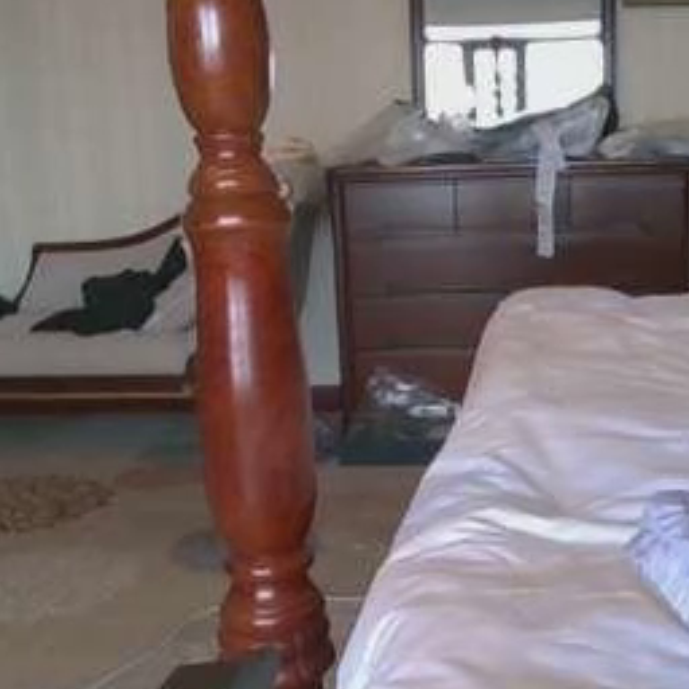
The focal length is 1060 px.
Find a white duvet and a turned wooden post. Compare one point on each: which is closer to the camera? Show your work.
White duvet: pixel (507, 636), depth ~ 52.7 cm
Turned wooden post: pixel (257, 421), depth ~ 87.4 cm
Compare the depths: 52.7 < 87.4
Closer: white duvet
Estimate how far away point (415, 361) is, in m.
3.47
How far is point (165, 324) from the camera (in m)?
3.31
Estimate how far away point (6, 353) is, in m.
3.32
